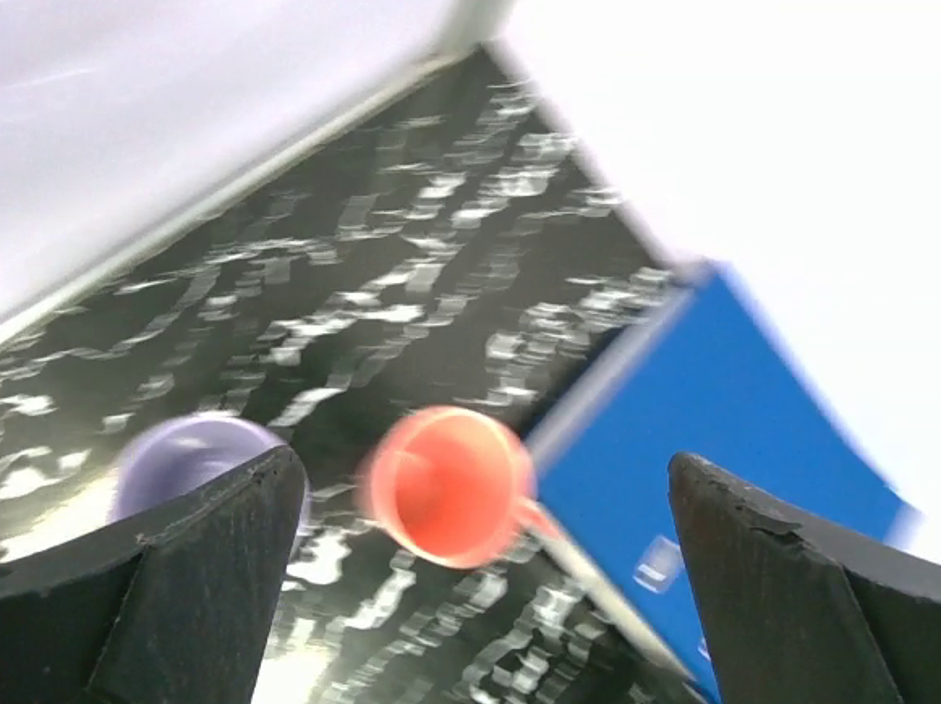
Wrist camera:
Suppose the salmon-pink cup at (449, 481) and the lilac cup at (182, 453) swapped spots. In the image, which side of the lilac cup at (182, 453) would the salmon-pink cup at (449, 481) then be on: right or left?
left
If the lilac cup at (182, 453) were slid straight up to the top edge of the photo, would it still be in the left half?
yes
